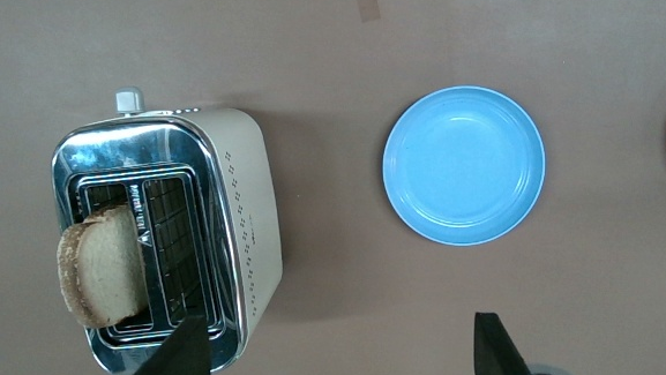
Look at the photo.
Operator: How broad is the toast slice @ x=98, y=255? Use millimeters. Reply in plain English.
Robot: Looks like 68 mm.
Operator: how long the toast slice @ x=98, y=255 is? Use millimeters. Reply in plain English.
Robot: Probably 96 mm.
Operator: Work out how far the toast slice @ x=98, y=255 is from the camera's viewpoint. Use millimeters. Reply in plain English.
Robot: 376 mm from the camera.
Operator: If you measured straight from the toaster @ x=188, y=169 to the toast slice @ x=98, y=255 with a ruler, what would you get? Use millimeters. Reply in plain English.
Robot: Straight line: 103 mm.
